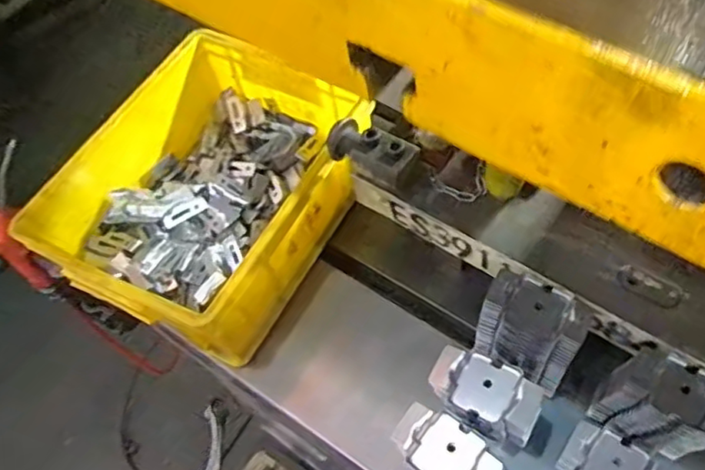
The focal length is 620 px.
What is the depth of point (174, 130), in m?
0.65
